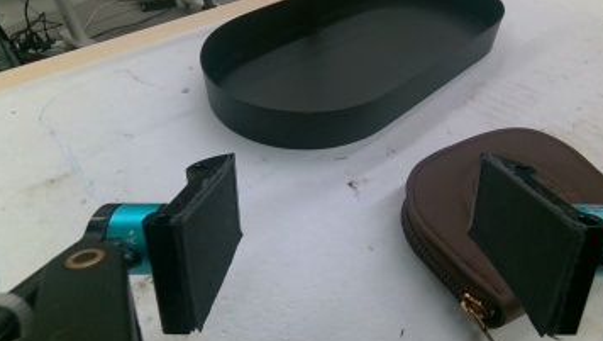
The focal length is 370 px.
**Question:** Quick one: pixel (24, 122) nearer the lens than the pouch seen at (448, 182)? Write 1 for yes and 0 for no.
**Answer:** 0

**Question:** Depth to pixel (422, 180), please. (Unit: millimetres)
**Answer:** It's 184 millimetres away.

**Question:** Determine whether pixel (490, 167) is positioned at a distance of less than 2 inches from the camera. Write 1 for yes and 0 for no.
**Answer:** 0

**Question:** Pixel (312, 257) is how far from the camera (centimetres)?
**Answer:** Estimated at 18.5 centimetres.

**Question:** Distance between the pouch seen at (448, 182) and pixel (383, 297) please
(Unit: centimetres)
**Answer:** About 6.6 centimetres, straight-line.

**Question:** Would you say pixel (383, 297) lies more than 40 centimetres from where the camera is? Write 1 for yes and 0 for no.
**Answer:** 0

